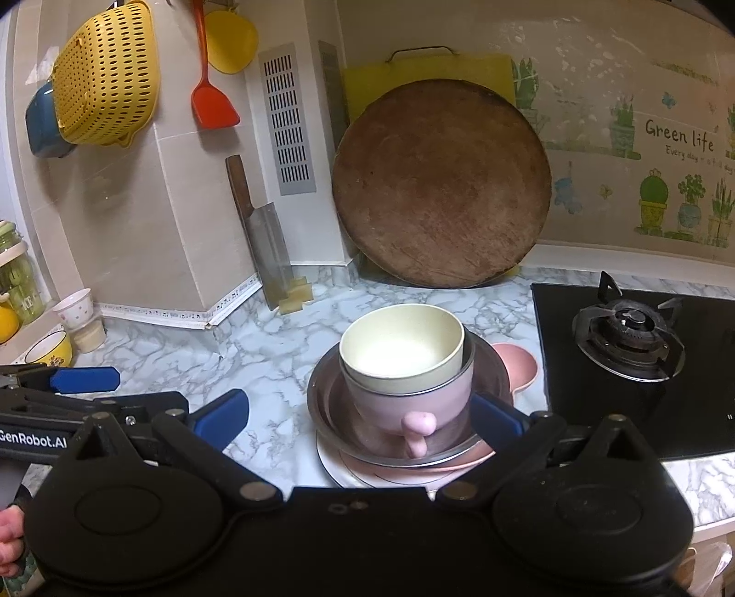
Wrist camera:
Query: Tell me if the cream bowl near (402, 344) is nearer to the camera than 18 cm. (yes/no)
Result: No
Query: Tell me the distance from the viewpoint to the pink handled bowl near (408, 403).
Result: 26 cm
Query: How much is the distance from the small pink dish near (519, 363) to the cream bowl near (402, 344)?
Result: 15 cm
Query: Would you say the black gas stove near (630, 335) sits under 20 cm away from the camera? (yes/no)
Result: No
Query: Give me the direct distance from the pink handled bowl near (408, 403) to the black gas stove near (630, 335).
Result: 35 cm
